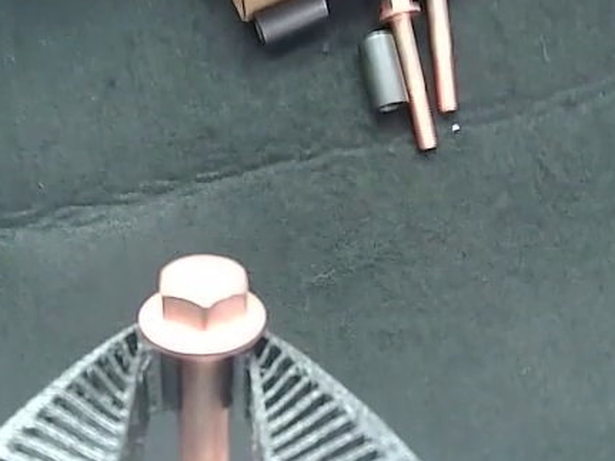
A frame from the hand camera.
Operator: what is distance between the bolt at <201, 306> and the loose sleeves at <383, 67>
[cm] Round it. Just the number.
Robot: 23
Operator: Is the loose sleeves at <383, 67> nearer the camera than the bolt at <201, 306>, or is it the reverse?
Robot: bolt
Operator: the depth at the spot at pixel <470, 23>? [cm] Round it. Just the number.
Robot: 33
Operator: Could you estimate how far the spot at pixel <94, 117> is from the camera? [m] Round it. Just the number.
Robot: 0.32
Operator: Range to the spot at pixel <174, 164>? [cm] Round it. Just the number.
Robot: 32
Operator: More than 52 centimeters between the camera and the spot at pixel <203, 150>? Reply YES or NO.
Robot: NO
